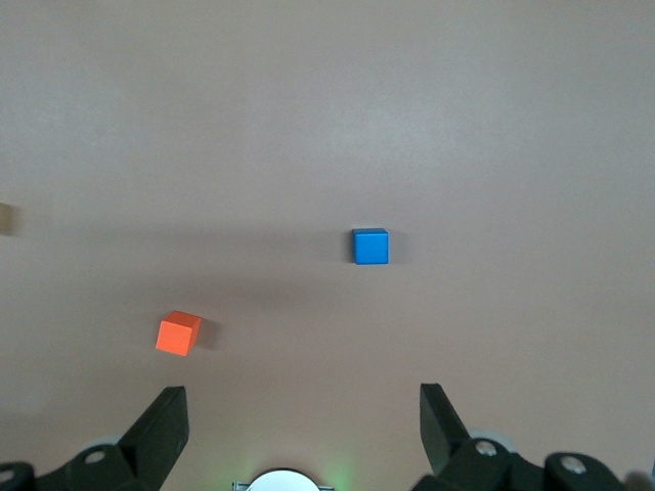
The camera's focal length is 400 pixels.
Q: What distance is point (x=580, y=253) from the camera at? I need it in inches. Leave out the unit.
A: 25.6
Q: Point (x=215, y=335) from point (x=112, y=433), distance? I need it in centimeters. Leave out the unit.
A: 27.2
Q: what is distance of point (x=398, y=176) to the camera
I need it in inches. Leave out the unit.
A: 24.7
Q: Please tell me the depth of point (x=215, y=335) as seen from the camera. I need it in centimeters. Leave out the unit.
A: 67.2
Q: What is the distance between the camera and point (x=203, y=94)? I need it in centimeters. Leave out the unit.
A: 60.2
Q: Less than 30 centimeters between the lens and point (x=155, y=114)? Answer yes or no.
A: no
